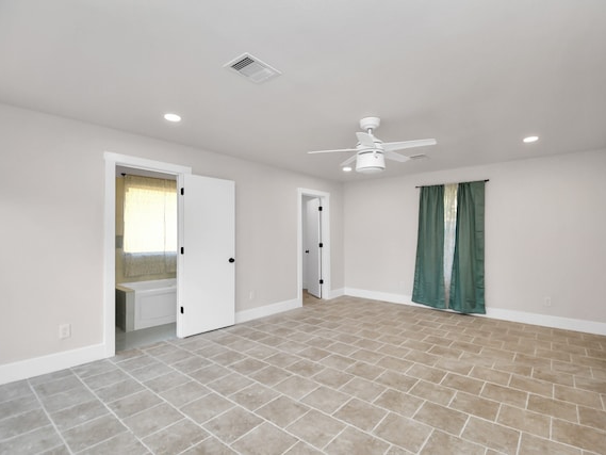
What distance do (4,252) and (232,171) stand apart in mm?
2710

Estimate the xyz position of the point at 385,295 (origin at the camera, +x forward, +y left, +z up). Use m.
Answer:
(6.22, -1.67, -1.39)

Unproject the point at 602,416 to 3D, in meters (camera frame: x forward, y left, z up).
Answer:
(2.27, -2.23, -1.40)

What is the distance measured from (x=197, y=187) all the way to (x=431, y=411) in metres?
3.58

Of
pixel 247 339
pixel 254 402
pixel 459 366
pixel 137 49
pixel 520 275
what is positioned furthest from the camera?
pixel 520 275

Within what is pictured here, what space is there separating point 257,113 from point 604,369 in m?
4.31

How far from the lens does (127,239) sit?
17.7ft

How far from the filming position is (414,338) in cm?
398

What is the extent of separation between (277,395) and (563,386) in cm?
255

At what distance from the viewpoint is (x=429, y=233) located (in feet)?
18.3

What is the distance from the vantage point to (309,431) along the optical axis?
6.86 feet

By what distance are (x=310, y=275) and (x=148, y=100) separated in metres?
4.96

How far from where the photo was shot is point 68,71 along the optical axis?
7.37ft

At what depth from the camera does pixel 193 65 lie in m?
2.15

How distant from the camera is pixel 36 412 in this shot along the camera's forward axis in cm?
231

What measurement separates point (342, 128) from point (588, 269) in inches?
159

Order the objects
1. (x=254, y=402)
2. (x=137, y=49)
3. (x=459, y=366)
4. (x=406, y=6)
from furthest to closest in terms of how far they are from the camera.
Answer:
(x=459, y=366), (x=254, y=402), (x=137, y=49), (x=406, y=6)

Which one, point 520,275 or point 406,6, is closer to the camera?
point 406,6

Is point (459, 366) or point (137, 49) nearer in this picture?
point (137, 49)

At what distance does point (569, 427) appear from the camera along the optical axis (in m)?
2.13

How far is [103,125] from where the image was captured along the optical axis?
10.9 ft

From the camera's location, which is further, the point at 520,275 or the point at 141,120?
the point at 520,275

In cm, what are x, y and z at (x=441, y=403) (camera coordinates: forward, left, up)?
(244, -111, -141)
